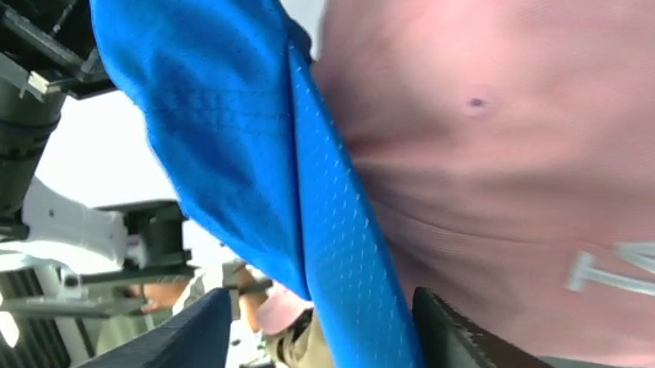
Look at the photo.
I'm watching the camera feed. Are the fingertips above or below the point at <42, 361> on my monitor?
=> above
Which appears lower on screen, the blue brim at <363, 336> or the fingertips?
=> the blue brim at <363, 336>
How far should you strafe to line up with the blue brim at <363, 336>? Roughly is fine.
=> right by 0.01m
